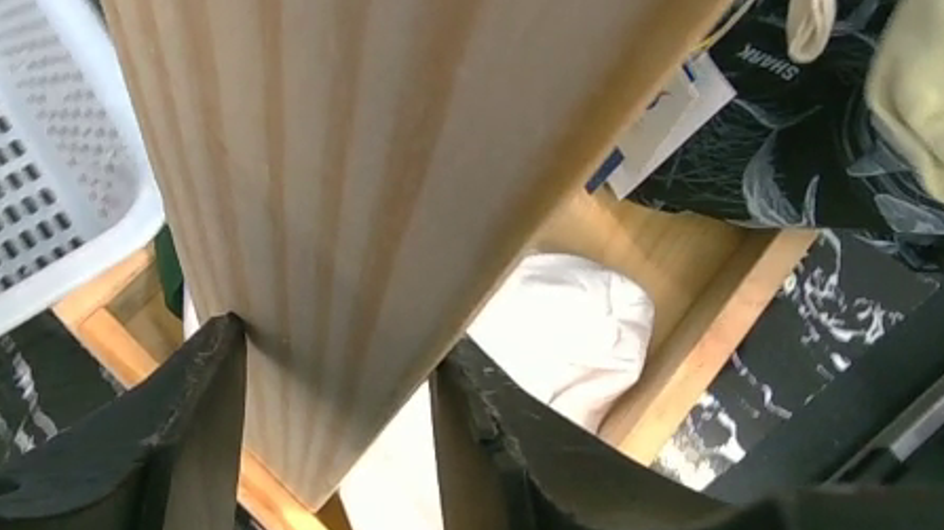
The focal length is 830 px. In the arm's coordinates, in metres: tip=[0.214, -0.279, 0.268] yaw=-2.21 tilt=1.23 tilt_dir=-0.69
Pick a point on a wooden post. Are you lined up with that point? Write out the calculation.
Wooden post: at (372, 43)
Spot straight below the gripper: (342, 346)
Offset right in the image ≈ -0.009 m, after correcting for the viewing angle (in raw pixels, the point is right of the landing spot)
Offset up in the image ≈ 0.003 m
Image right, in the arm's axes = (cos(yaw), sin(yaw)) = (cos(-2.21), sin(-2.21)) = (-0.597, -0.803)
Image up, in the arm's axes = (-sin(yaw), cos(yaw)) = (0.803, -0.597)
Move = offset right × image right + offset up × image up = -0.009 × (-0.597, -0.803) + 0.003 × (0.803, -0.597) = (0.008, 0.005) m
Target = tip + move = (0.214, -0.279) + (0.008, 0.005) = (0.222, -0.274) m
Length of the move = √(0.008² + 0.005²) = 0.009 m
Lined up (within 0.02 m)? 0.009 < 0.02, so yes
